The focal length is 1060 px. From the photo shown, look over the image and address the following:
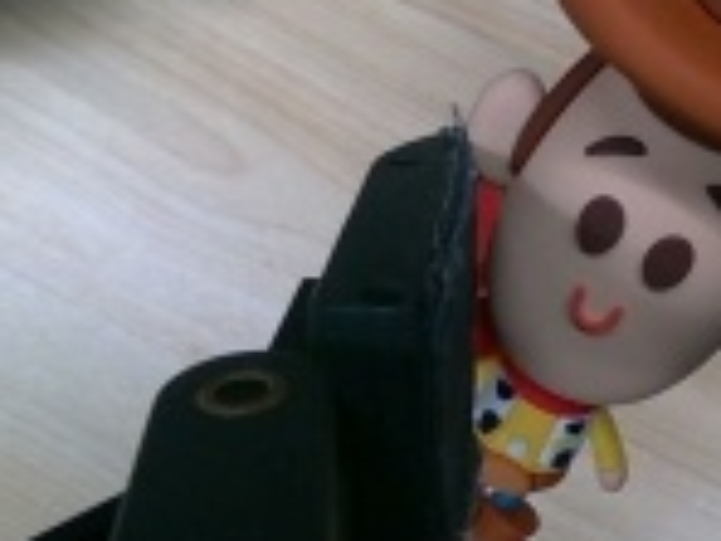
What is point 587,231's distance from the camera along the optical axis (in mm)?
88

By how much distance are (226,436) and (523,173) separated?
3.7 centimetres

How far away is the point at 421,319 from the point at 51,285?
0.613 ft

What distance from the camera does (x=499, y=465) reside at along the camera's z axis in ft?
0.351

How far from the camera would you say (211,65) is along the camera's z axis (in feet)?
0.777

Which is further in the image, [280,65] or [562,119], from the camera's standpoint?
[280,65]

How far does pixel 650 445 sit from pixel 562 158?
0.148 meters

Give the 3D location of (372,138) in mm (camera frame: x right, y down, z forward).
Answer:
(3, -28, 230)

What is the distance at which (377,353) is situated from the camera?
7.6 cm

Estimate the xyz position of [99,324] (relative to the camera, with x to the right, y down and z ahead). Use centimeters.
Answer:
(-5.5, 1.1, 24.7)

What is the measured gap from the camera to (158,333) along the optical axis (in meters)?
0.245

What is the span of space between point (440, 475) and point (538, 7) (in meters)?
0.160

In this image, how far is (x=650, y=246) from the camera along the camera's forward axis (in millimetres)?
86

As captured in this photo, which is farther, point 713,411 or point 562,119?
point 713,411

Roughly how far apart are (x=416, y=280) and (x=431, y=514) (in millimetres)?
17

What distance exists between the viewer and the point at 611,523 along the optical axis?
22.6cm

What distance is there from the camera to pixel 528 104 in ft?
0.320

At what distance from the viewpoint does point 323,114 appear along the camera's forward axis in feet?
0.762

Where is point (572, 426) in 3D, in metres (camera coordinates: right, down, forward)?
(0.021, 0.015, 0.103)

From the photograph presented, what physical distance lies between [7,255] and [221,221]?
0.160 ft
